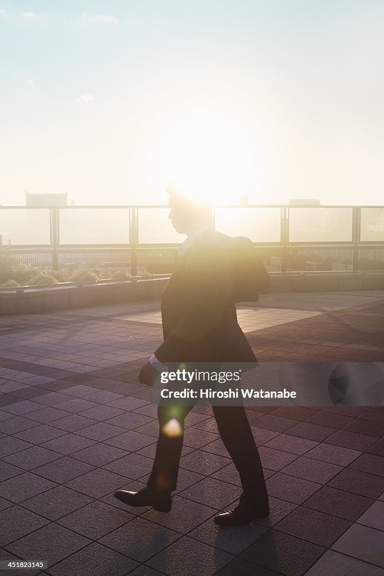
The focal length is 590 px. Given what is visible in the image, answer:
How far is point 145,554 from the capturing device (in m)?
2.84

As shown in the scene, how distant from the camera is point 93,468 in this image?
12.7 ft

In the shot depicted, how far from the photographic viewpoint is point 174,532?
3.06m

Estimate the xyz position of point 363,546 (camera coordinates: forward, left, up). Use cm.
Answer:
(288, -84, -127)

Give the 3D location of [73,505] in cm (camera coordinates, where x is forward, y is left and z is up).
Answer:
(337, 68, -125)

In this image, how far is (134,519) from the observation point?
10.6ft

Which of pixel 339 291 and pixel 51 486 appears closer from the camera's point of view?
pixel 51 486

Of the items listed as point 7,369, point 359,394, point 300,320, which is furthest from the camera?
point 300,320

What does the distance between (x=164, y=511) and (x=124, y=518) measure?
0.73 ft

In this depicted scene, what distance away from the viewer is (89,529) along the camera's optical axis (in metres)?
3.09

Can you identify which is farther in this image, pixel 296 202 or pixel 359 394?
pixel 296 202

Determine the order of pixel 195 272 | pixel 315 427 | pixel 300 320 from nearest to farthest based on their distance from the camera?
pixel 195 272, pixel 315 427, pixel 300 320

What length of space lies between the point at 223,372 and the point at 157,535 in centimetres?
91

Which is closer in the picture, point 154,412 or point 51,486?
point 51,486

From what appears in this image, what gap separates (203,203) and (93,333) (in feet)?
21.5

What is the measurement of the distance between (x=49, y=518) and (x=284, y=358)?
4.47m

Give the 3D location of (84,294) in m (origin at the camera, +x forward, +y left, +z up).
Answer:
(12.79, 2.35, -0.14)

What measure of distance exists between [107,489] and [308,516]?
1204mm

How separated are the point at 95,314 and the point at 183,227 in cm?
870

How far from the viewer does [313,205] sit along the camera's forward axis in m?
16.5

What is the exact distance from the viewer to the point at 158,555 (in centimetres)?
282

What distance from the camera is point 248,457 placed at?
3094mm

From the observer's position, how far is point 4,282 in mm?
15008
